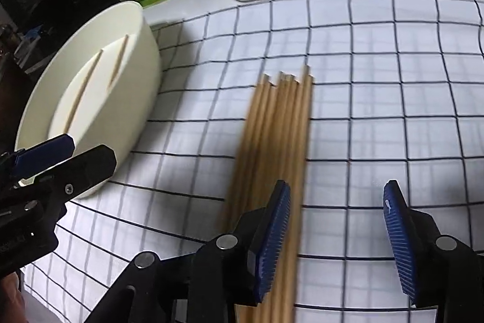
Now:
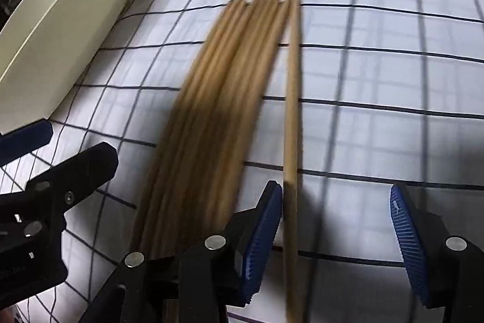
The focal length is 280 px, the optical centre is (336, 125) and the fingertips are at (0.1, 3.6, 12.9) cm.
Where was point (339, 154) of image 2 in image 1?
[353, 194]
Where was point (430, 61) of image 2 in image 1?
[409, 122]
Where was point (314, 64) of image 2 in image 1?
[329, 133]
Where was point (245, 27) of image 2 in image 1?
[275, 107]
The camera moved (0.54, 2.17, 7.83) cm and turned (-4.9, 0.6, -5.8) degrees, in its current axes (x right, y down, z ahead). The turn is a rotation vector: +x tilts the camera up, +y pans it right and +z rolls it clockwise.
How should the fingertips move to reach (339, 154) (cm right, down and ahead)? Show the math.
Same point in image 1: (353, 194)
Lens distortion: too large to triangulate
Depth ~ 13.8 cm
Right of the camera = (x - centre x) * depth / focal length = (339 - 336) * 13.8 / 280 = 0.1 cm
Down from the camera = (y - centre y) * depth / focal length = (154 - 125) * 13.8 / 280 = 1.4 cm
Offset = (right, down, depth) - fingertips = (0.1, 1.4, 13.8) - (0.1, 3.6, 12.9) = (0.0, -2.2, 0.9) cm
Would the fingertips close on that exact spot? no
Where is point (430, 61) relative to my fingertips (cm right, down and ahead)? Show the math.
Same point in image 1: (409, 122)
Lens distortion: too large to triangulate
Depth ~ 15.8 cm
Right of the camera ~ 5.6 cm
Down from the camera ~ -3.8 cm
Offset = (right, down, depth) - fingertips = (5.6, -3.8, 15.8) - (0.1, 3.6, 12.9) = (5.5, -7.4, 2.9) cm
Would the fingertips close on that exact spot? no
